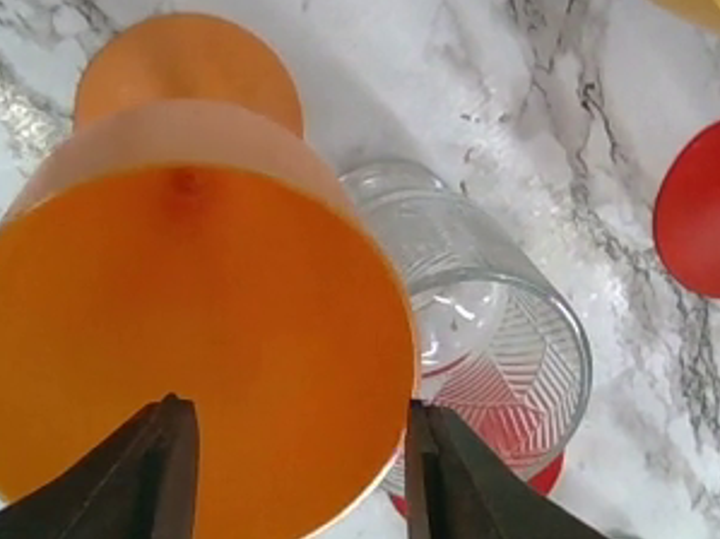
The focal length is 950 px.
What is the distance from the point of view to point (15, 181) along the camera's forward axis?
31.3 centimetres

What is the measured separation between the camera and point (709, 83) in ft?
1.106

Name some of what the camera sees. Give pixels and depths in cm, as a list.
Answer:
- orange goblet (179,330): 21.2 cm

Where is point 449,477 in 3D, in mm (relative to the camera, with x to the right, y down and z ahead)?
(10, 24, 108)

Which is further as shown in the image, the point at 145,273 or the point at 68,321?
the point at 145,273

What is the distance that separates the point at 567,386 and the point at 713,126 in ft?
0.483

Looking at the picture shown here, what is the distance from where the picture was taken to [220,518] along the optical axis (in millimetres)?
183

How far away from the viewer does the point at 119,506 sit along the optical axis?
9.9 centimetres

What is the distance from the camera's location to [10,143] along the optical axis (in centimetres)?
30.8

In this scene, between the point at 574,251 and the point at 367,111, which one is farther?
the point at 574,251

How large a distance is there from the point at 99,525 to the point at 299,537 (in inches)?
3.54

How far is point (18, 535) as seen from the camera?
0.089m

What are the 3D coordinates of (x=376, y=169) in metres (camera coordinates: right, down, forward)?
(0.006, -0.034, 0.329)

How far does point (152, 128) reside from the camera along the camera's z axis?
17.0cm

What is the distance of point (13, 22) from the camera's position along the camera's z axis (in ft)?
0.965

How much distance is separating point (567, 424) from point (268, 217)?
95 mm

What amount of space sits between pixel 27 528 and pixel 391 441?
91 millimetres

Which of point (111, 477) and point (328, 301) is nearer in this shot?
point (111, 477)
